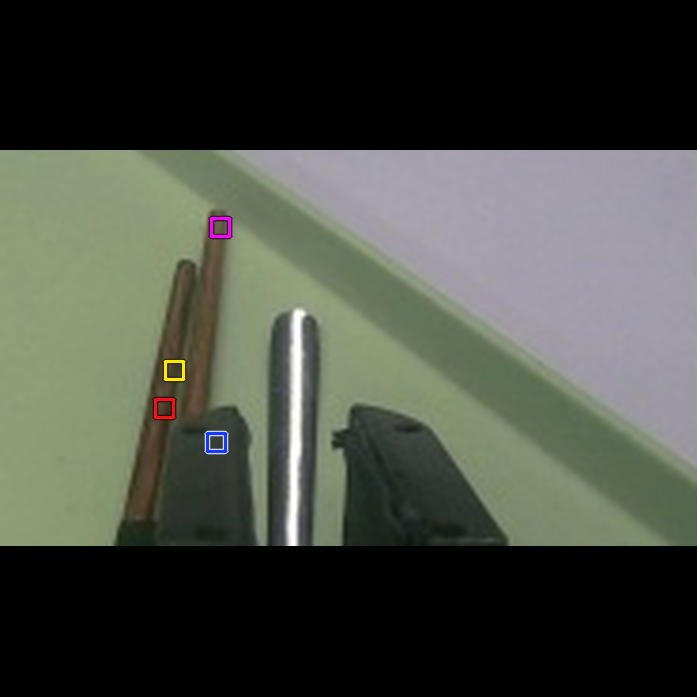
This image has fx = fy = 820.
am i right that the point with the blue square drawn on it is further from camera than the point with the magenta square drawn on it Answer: No.
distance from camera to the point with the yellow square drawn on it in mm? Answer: 173
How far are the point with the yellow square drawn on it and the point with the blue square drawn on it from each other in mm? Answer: 83
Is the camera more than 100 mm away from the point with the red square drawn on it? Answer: Yes.
